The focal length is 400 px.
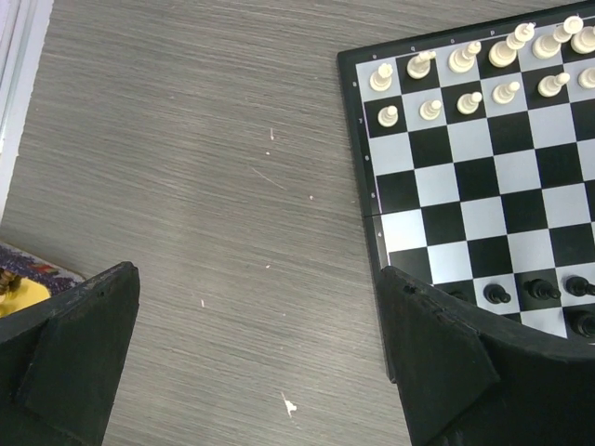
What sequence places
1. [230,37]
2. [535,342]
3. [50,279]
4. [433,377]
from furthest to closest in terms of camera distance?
[230,37] → [50,279] → [433,377] → [535,342]

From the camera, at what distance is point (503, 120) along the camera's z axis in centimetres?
33.7

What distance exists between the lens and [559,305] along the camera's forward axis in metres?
0.334

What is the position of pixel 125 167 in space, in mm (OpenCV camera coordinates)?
(-164, -52, 367)

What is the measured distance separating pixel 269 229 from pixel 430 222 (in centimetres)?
13.7

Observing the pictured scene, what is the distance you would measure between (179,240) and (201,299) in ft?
0.191

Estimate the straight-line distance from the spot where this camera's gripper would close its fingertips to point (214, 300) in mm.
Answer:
229

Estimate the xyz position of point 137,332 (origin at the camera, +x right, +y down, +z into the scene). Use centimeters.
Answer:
(-15.2, 10.3, 36.6)

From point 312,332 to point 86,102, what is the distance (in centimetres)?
30.3

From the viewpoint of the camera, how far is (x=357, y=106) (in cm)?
34.4

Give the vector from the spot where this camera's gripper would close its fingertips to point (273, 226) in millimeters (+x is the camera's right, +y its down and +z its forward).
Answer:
(-7, -16, 212)

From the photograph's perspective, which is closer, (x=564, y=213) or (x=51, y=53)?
(x=564, y=213)

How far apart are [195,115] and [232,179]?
0.069 metres

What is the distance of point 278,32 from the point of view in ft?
1.188

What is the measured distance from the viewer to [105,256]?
36.8 centimetres

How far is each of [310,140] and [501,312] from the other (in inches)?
8.37

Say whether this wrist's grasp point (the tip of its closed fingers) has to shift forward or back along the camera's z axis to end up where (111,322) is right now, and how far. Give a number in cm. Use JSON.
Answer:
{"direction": "back", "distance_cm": 3.2}

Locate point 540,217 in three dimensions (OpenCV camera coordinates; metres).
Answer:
(0.193, -0.004, 0.335)

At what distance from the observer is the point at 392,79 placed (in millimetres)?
341

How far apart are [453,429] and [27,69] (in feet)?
1.515

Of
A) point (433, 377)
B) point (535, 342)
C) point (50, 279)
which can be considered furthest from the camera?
point (50, 279)

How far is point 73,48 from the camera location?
1.215ft

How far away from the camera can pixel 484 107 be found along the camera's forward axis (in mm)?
338

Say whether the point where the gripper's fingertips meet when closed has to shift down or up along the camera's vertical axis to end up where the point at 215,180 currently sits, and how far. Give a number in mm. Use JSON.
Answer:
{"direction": "up", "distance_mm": 57}

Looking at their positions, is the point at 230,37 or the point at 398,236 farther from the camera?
the point at 230,37

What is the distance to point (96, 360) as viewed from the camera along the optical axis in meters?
0.105

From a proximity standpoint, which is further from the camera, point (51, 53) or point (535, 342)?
point (51, 53)
